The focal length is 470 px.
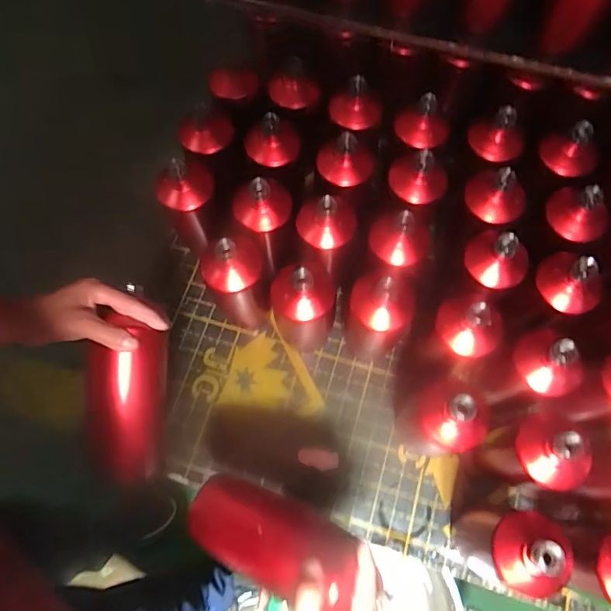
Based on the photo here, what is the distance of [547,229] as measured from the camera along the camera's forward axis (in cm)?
61.7

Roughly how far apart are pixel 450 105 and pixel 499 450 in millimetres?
522

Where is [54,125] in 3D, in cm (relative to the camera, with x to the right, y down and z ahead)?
(-95.0, -68.0, 178.0)

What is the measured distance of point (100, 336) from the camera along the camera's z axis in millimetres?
467

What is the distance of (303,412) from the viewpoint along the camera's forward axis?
69.3 centimetres

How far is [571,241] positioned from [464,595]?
0.897 meters

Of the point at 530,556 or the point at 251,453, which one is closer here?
the point at 530,556

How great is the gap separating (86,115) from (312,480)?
1.692m

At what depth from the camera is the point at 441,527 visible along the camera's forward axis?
2.046 ft

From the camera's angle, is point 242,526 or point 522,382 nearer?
point 242,526

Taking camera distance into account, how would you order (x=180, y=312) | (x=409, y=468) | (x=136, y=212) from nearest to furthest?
(x=409, y=468) → (x=180, y=312) → (x=136, y=212)

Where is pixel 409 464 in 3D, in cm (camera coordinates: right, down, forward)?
(14.6, 22.2, 65.7)

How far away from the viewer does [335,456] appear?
0.665m

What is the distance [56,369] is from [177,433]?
79.5cm

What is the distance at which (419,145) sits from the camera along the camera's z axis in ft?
2.144

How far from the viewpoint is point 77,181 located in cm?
167.4

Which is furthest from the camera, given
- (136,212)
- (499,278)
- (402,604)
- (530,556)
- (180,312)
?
(136,212)

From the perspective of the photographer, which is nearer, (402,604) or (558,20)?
(558,20)

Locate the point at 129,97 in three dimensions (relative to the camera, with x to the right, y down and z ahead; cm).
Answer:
(-64.7, -76.4, 172.5)

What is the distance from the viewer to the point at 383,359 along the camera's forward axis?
717mm

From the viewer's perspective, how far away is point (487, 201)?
60.5cm

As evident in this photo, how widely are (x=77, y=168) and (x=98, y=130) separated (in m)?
0.168

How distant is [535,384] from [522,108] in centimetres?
41.8
